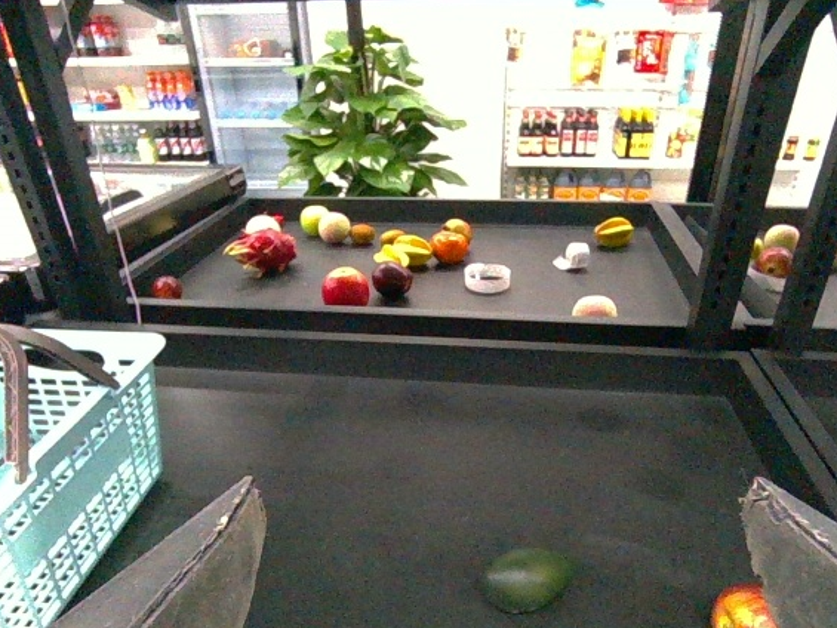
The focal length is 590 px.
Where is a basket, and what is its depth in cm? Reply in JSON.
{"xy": [76, 437], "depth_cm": 52.5}
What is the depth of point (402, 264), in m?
1.310
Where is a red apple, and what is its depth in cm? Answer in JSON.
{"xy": [345, 286], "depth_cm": 114.3}
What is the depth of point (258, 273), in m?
1.318
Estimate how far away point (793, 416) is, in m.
0.773
